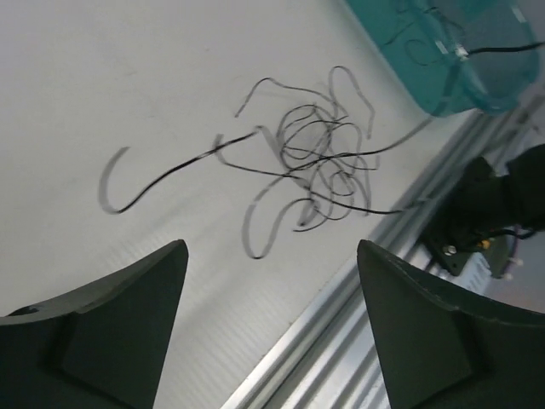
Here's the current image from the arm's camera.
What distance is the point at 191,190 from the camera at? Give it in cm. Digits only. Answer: 29.5
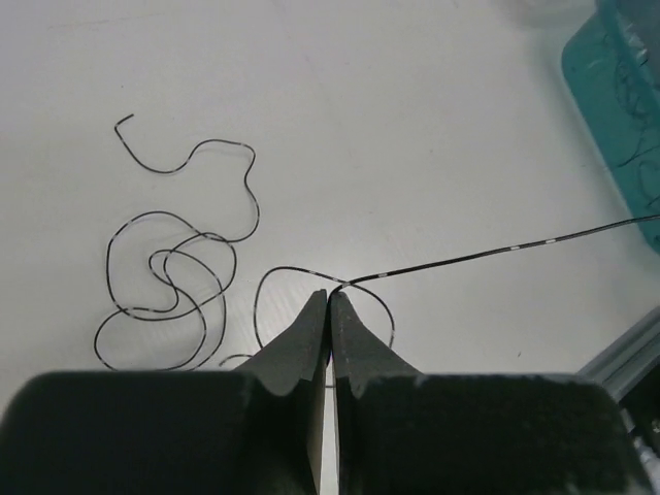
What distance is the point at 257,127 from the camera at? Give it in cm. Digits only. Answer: 33.8
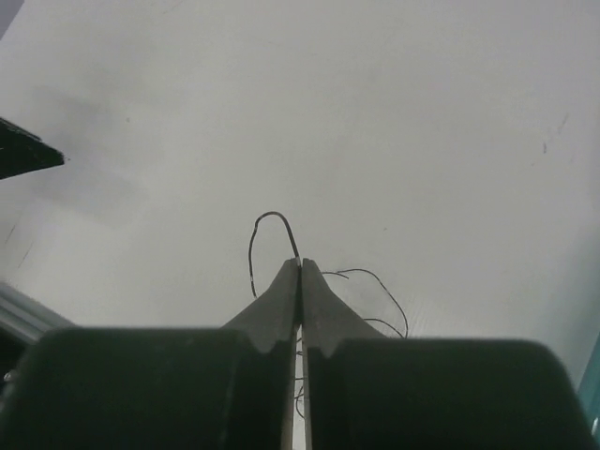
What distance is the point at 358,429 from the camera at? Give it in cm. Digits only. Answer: 2.9
